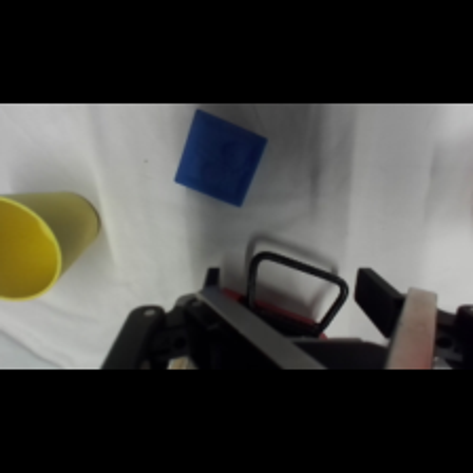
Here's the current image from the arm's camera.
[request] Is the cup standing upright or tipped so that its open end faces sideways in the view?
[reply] In this view, the cup's open end faces toward the lower left, away from the middle of the picture.
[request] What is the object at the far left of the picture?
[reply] It is a yellow cup.
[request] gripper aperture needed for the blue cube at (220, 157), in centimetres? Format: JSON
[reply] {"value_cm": 5.6}
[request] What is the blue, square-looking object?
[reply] It is a blue block.
